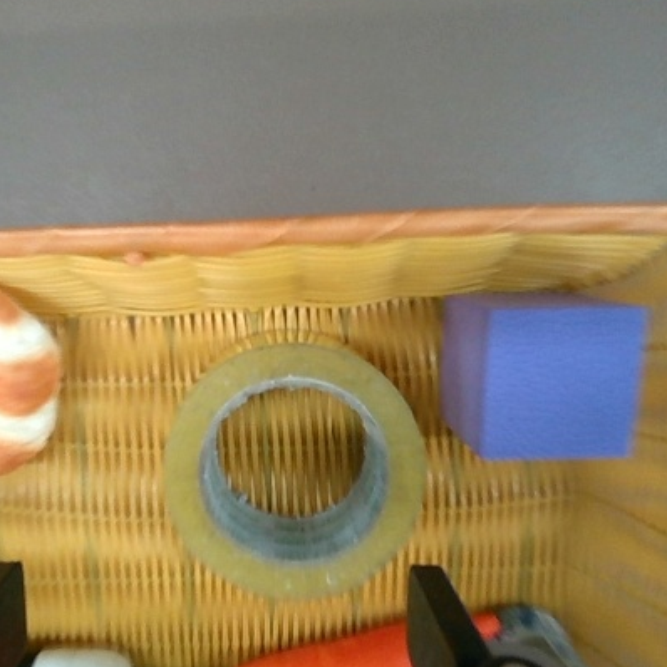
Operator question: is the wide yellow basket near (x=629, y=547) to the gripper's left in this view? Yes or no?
no

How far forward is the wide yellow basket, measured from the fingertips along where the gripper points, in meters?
roughly 0.133 m

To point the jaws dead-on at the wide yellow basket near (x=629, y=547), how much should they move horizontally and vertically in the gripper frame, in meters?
right 0.183 m, down 0.038 m

